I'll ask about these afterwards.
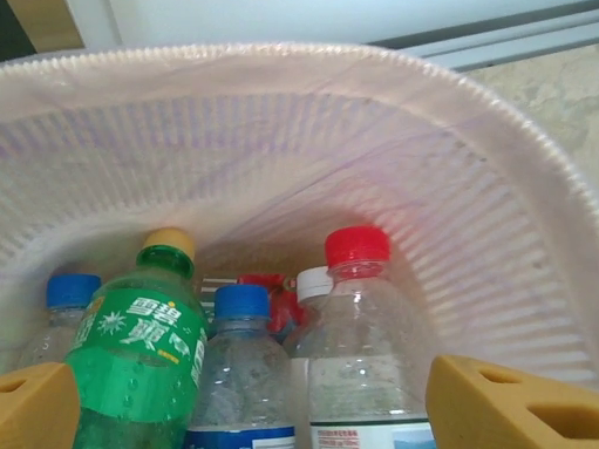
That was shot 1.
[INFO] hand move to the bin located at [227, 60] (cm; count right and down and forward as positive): [-0.7, -5.2, 8.1]
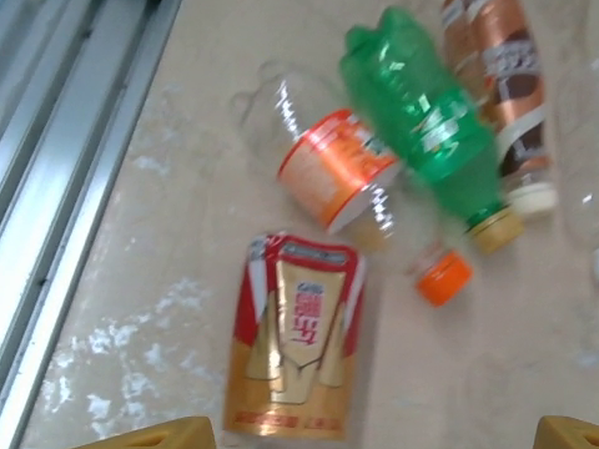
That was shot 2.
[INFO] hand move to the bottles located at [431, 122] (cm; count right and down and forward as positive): [3.0, -1.8, 21.5]
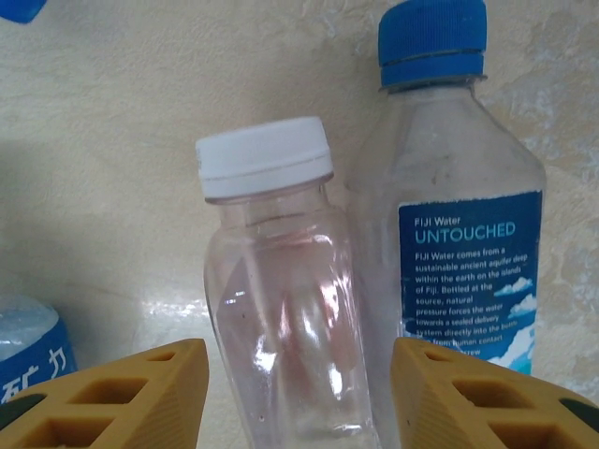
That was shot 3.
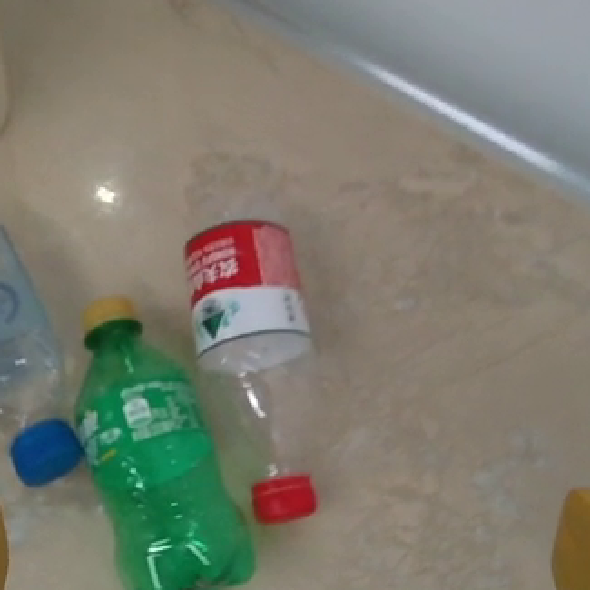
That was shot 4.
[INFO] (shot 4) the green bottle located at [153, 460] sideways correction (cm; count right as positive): -5.8
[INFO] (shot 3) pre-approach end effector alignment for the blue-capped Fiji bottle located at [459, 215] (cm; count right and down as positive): [4.0, -3.2]
